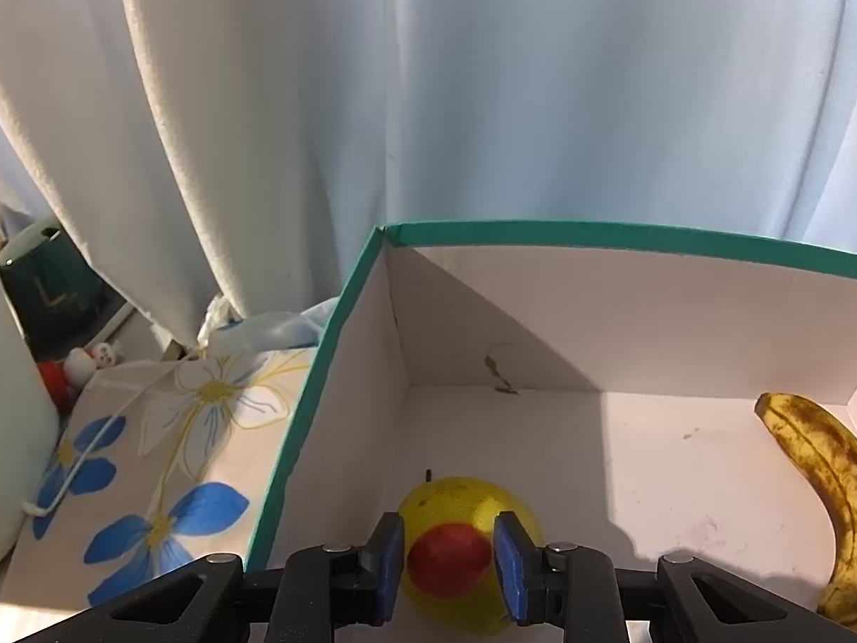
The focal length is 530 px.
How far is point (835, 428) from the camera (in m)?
0.215
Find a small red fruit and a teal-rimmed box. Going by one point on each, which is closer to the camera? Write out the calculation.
Small red fruit: pixel (447, 569), depth ~ 15.9 cm
Teal-rimmed box: pixel (648, 241), depth ~ 21.1 cm
Comparison: 15.9 < 21.1
Closer to the camera: small red fruit
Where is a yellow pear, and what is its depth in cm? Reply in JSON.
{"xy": [480, 503], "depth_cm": 18.9}
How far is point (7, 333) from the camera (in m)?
0.261
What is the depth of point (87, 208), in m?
0.297
